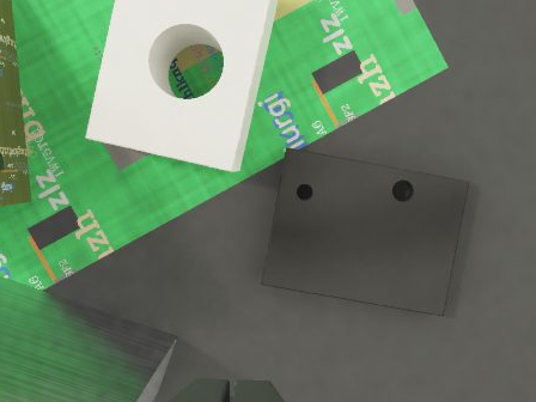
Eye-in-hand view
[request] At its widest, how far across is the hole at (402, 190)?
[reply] 10 mm
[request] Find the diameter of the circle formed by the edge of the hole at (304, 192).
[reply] 8 mm
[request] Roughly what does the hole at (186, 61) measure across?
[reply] 31 mm
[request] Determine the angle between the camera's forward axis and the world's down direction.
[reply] 4 deg
